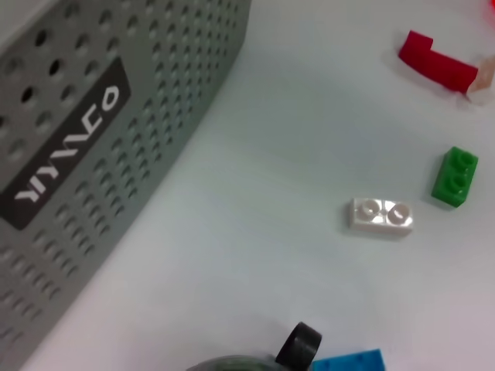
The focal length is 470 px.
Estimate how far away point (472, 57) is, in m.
0.318
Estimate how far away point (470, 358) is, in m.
0.229
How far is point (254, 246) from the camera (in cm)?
24.5
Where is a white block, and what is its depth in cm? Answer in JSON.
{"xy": [372, 214], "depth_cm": 24.7}
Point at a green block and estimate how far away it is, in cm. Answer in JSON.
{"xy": [451, 189], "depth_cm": 25.9}
